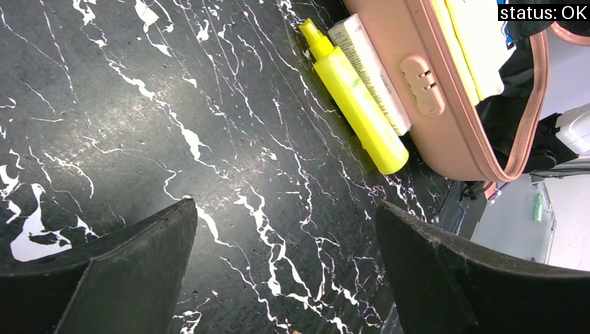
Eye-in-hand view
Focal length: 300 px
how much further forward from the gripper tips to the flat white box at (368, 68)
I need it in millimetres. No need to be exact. ~245 mm.
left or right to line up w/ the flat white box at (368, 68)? Right.
